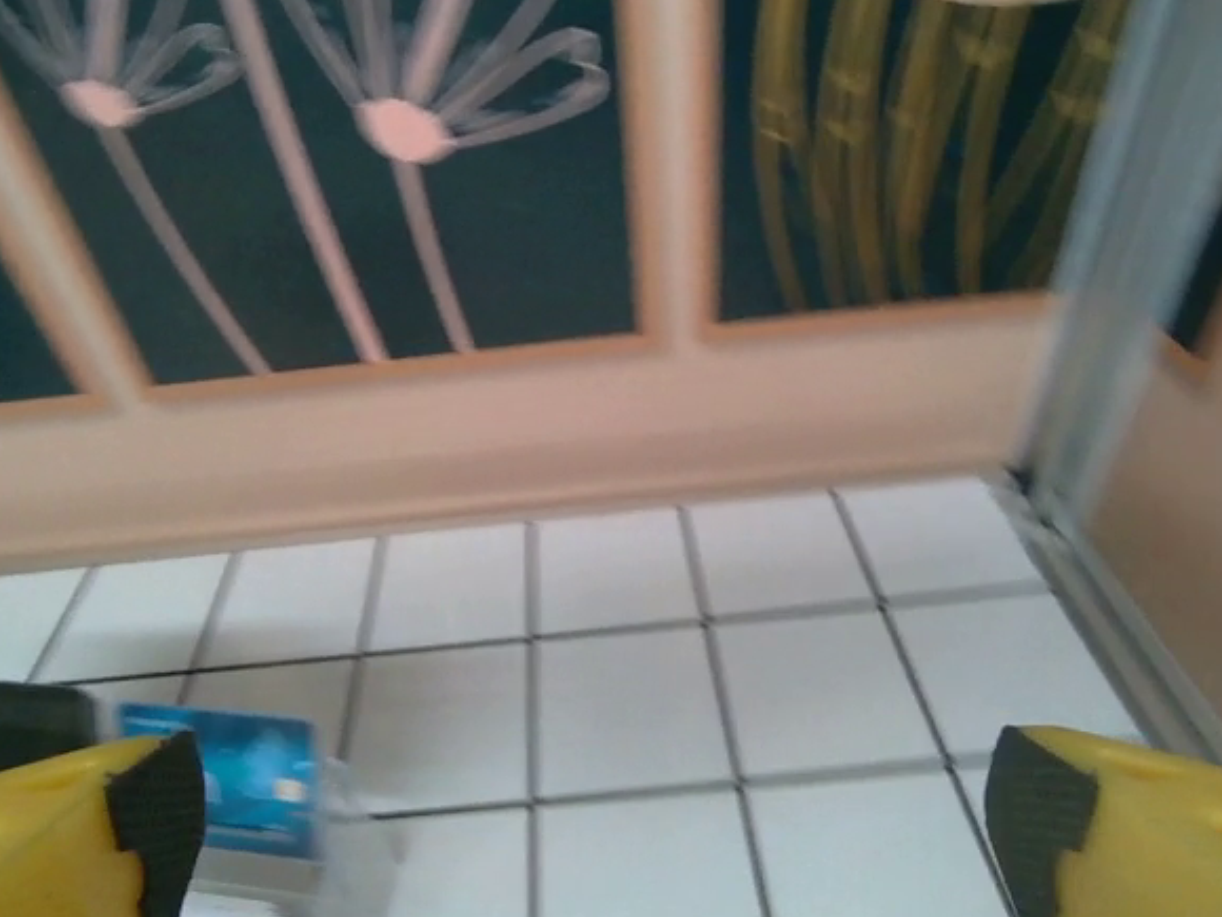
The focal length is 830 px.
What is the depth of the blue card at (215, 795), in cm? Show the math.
Actual span ≈ 5.0 cm
Opposite edges: (211, 845), (223, 713)
Span in pixels = √((223 − 211)² + (845 − 713)²) = 133 px
Distance = focal length × actual span / span in pixels = 830 × 5.0 / 133 = 31.2 cm
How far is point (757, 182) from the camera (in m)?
0.449
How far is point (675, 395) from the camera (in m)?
0.531
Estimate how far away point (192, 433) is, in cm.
53.4
